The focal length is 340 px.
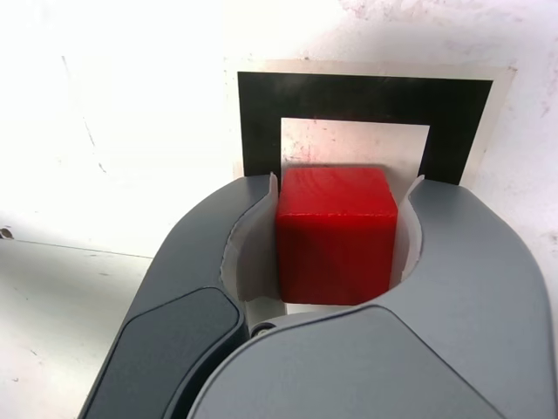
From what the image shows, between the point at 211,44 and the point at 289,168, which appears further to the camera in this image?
the point at 289,168

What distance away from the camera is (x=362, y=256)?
115 millimetres

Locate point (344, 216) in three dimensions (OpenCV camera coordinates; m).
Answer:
(0.022, 0.002, 0.112)

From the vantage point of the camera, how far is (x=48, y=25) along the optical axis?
0.142m

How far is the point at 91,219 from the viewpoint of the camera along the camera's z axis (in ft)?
0.657

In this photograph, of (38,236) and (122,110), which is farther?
(38,236)

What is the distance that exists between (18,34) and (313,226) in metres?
0.151

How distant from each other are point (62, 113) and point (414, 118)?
163 millimetres

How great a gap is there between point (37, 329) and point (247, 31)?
0.295m

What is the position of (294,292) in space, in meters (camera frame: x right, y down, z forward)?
(0.007, 0.031, 0.126)

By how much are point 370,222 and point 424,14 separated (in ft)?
0.247

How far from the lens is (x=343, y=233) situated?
11.3 cm

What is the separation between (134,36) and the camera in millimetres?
138

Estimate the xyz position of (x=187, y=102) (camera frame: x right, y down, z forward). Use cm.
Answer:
(-3.9, -4.7, 15.0)

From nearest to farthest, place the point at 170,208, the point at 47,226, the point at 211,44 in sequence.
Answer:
the point at 211,44 → the point at 170,208 → the point at 47,226

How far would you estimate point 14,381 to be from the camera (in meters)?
0.349

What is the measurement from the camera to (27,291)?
0.254 m

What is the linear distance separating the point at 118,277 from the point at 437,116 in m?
0.209

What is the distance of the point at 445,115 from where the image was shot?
0.441ft

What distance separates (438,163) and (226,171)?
96mm

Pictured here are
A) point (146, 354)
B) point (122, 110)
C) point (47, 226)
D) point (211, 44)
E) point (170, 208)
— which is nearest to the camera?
point (146, 354)

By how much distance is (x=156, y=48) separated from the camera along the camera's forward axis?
0.457 ft

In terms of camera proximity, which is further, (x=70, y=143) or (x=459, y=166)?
(x=70, y=143)
